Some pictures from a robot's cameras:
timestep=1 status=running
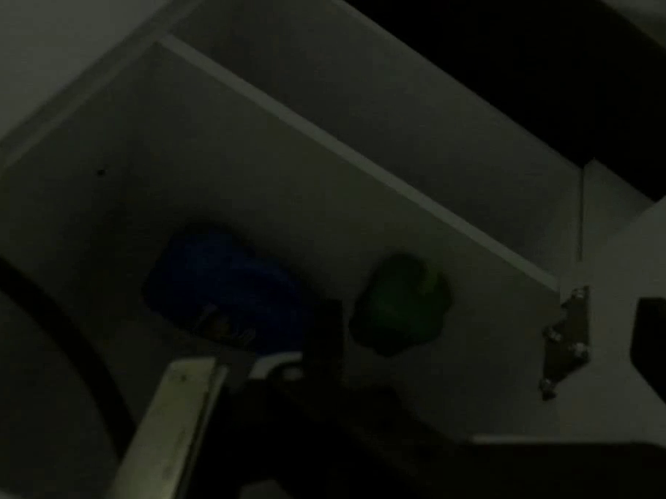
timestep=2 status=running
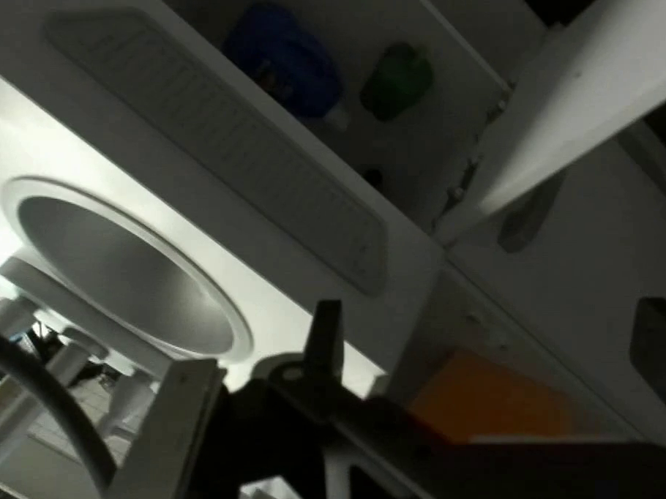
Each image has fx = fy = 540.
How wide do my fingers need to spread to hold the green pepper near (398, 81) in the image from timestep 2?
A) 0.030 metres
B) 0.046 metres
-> B
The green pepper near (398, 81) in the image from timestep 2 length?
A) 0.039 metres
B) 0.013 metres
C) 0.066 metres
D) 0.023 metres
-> C
